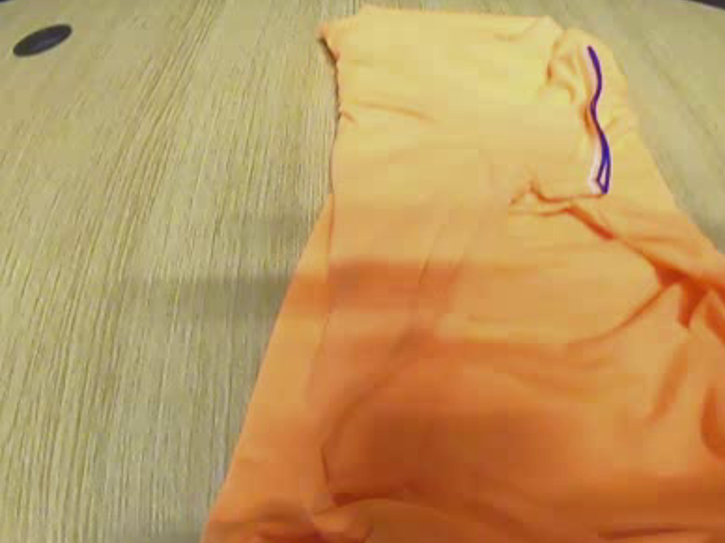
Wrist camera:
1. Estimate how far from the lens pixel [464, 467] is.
21.2 cm
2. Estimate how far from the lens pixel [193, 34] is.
47.6 cm
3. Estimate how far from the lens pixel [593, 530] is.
18.2 cm
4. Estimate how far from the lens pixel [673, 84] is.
41.8 cm
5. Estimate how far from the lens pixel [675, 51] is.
45.9 cm
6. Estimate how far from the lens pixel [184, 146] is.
36.9 cm
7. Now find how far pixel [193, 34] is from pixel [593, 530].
50.9 cm
